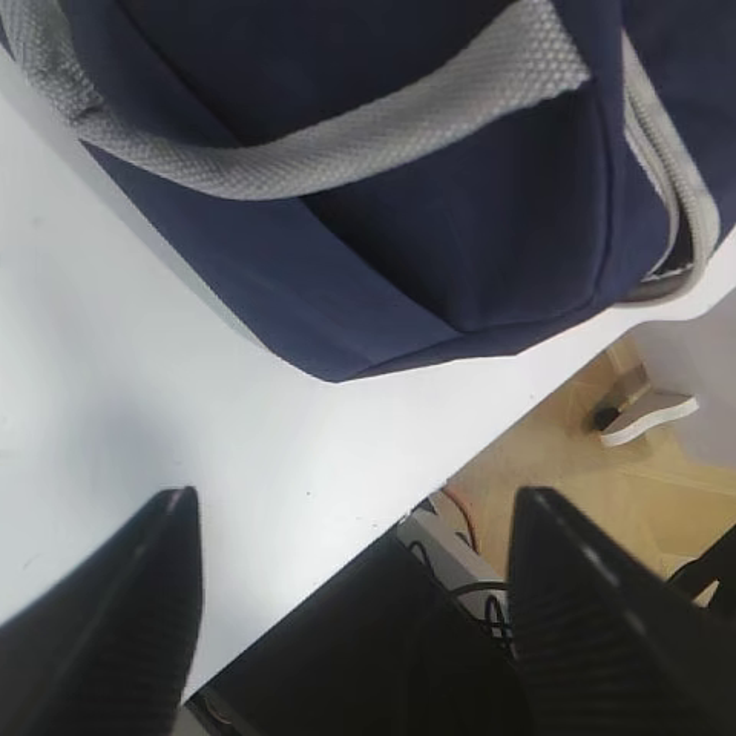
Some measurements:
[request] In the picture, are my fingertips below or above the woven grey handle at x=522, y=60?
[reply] below
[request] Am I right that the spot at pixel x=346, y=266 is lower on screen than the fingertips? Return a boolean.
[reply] false
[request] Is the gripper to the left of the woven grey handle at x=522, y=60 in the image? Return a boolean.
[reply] true
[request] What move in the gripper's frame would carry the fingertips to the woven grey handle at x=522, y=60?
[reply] right 3.1 centimetres, up 7.2 centimetres and forward 5.1 centimetres
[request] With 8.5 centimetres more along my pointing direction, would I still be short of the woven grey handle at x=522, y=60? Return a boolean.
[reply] false
